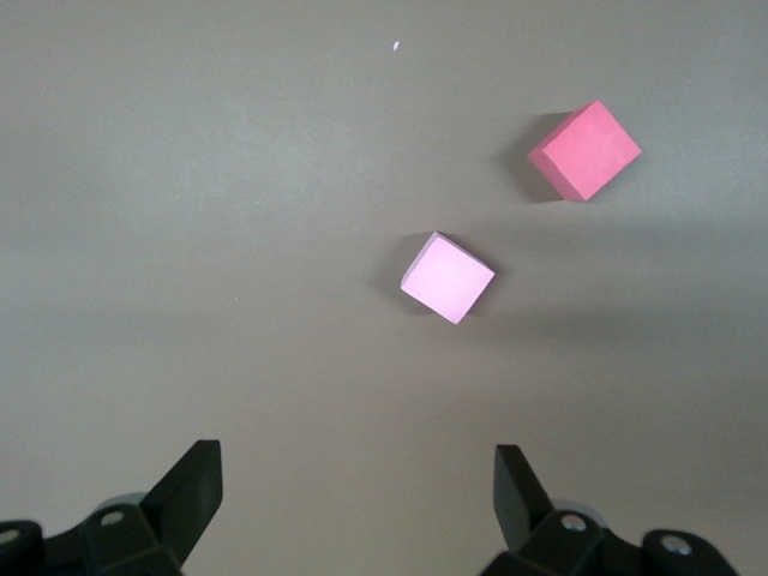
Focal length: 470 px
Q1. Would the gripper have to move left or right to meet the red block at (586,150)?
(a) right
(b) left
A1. a

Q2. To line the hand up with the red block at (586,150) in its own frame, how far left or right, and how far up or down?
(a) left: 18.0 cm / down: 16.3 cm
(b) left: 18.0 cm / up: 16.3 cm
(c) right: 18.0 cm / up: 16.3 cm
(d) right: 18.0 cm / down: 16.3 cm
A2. c

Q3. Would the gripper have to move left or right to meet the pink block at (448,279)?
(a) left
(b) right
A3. b

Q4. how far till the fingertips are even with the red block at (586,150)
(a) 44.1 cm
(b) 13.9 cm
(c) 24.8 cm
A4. c

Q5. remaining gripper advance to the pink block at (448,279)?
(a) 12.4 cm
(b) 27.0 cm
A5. b

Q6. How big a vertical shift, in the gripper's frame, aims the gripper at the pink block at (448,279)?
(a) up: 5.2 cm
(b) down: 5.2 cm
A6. a

